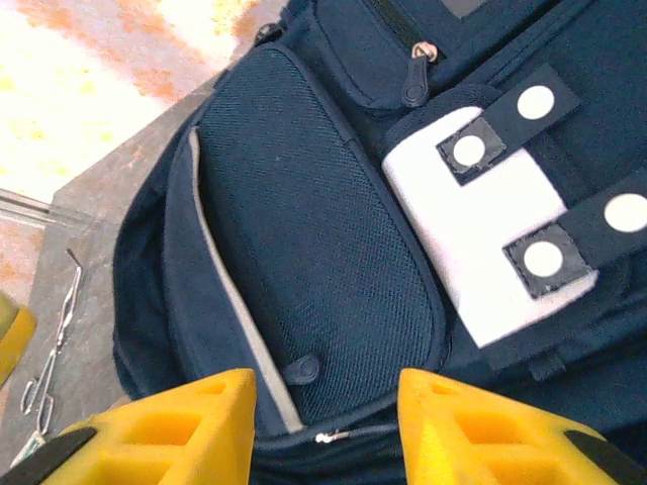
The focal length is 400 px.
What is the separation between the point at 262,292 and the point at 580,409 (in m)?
0.17

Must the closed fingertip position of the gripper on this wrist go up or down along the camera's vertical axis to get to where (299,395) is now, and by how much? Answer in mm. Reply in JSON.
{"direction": "down", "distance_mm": 47}

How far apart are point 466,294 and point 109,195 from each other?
0.54m

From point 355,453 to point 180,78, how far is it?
46.1cm

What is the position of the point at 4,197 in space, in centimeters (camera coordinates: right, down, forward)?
(-56.2, -7.2, 68.1)

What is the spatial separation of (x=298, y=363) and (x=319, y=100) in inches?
5.80

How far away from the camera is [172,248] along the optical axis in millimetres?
287

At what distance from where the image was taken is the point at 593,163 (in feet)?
0.51

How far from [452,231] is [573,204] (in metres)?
0.05

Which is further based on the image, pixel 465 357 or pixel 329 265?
pixel 329 265

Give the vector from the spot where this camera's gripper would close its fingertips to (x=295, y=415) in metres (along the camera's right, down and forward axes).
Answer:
(-0.017, 0.055, 0.108)

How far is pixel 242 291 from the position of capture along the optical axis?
0.818ft

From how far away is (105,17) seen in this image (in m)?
0.41

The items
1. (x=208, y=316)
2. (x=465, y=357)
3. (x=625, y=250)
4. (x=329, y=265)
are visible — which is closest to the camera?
(x=625, y=250)

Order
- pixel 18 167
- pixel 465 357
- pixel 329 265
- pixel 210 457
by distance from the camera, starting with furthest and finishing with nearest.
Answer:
pixel 18 167 > pixel 329 265 > pixel 465 357 > pixel 210 457

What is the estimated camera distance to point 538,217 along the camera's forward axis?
0.16 metres

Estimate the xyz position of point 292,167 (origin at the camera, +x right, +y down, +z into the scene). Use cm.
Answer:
(-2.1, -4.3, 23.6)

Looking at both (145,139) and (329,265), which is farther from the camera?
(145,139)

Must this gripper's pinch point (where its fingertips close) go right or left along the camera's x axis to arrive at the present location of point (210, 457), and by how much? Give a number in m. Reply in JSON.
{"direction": "left", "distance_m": 0.018}

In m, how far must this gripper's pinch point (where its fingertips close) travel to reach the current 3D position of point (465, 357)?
0.10

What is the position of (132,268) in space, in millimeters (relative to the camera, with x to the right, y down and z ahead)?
(-157, 24, 317)

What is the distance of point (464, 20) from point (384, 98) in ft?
0.17

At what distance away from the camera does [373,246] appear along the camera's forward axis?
197 mm

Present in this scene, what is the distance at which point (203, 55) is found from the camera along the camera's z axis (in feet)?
1.49

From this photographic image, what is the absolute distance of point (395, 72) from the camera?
208 mm

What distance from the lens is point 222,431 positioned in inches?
2.59

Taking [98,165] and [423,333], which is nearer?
[423,333]
